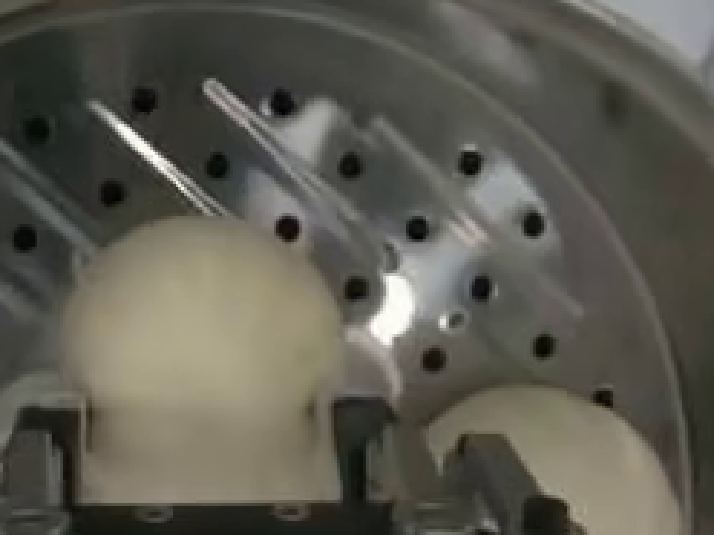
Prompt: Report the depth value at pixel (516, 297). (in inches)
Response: 10.8 in

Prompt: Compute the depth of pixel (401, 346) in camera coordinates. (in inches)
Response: 10.4 in

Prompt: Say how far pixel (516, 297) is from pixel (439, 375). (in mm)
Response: 30 mm

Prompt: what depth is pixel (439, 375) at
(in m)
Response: 0.270 m

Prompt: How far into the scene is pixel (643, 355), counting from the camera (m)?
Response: 0.286 m

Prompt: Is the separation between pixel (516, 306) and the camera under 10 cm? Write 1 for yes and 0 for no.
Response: 0

